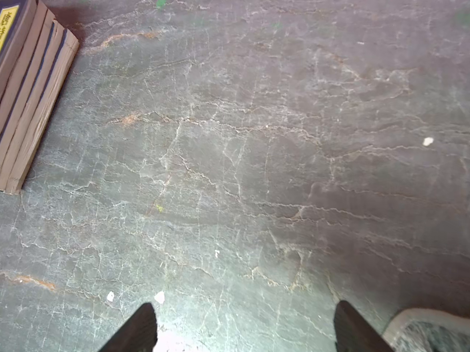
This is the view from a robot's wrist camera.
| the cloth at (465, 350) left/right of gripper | Right |
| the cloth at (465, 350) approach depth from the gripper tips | 2.3cm |
